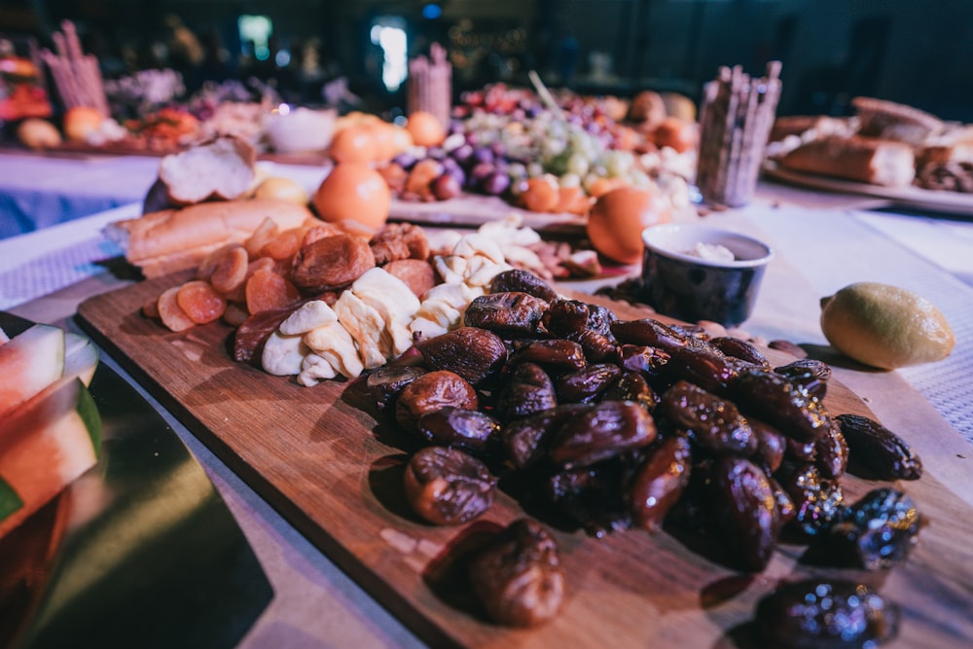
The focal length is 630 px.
In reality, the orange fruit @ [625, 222] is 7cm wide.
The physical length of the yellow lemon @ [885, 326] comes to roughly 8cm.
Of the black ceramic bowl and the orange fruit @ [625, 222], the one in front from the camera's view is the black ceramic bowl.
Of the baguette @ [197, 232] and the glazed dark fruit @ [745, 512], the lower depth value goes to the glazed dark fruit.
The depth at the yellow lemon @ [885, 326] is 36cm.
The width of the black ceramic bowl is 8cm.
The glazed dark fruit @ [745, 512] measures 2cm across.
